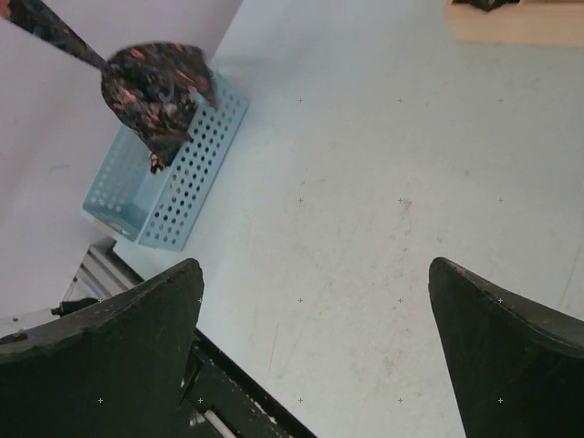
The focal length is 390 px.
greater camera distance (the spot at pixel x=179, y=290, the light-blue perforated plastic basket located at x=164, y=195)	the light-blue perforated plastic basket located at x=164, y=195
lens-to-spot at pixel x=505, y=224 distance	0.364 metres
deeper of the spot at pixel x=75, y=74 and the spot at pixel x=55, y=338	the spot at pixel x=75, y=74
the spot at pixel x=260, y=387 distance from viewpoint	0.473 metres
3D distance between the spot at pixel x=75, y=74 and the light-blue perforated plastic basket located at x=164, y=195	0.302 metres
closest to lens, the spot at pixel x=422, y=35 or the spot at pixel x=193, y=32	the spot at pixel x=422, y=35
